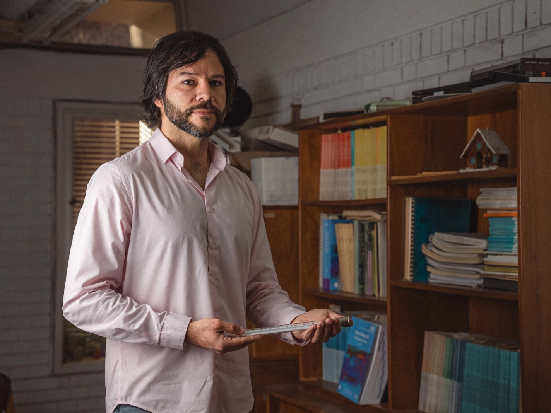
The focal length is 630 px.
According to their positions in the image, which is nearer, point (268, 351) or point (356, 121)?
point (356, 121)

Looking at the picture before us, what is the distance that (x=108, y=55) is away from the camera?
5373 millimetres

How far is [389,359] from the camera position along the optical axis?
281 cm

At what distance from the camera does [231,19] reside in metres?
5.03

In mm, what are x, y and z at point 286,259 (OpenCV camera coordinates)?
(63, 311, 3726)

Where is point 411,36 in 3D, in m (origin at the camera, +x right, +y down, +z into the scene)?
(0.71, -0.89, 3.32)

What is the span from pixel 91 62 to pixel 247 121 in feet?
5.01

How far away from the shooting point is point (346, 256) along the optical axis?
10.7 ft

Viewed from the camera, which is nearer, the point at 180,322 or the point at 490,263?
the point at 180,322

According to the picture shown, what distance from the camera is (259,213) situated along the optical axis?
211 cm

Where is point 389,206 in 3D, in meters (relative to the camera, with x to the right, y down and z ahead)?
(0.51, 0.00, 2.83)

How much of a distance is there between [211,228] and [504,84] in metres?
1.28

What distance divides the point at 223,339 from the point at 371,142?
5.74 feet

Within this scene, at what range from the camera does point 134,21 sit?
17.9 feet

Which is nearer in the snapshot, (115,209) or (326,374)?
(115,209)

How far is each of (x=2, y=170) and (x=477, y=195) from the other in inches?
149

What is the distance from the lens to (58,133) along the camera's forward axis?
5.21 metres

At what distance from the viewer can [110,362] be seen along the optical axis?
69.4 inches

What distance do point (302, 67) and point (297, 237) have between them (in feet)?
3.85

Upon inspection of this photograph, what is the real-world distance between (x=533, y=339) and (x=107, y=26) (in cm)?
441

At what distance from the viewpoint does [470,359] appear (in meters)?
2.56

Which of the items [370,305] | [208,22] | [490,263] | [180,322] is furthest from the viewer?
[208,22]

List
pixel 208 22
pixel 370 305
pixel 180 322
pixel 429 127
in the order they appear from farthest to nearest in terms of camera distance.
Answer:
pixel 208 22 → pixel 370 305 → pixel 429 127 → pixel 180 322
